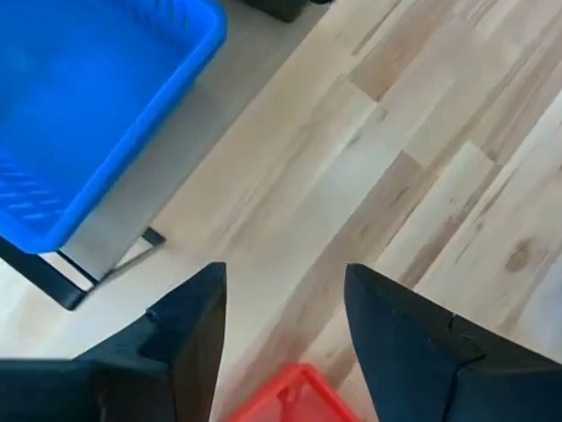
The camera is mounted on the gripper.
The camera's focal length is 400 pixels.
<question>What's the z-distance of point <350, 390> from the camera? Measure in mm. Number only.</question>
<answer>367</answer>
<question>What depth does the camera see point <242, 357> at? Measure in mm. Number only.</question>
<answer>354</answer>
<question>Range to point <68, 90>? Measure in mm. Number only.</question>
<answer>189</answer>
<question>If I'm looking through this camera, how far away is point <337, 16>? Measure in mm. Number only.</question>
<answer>377</answer>
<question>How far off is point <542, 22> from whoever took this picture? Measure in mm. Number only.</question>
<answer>407</answer>
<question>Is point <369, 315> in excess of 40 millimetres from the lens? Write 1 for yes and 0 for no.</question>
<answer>1</answer>
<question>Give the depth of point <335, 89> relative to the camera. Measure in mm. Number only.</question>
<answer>374</answer>
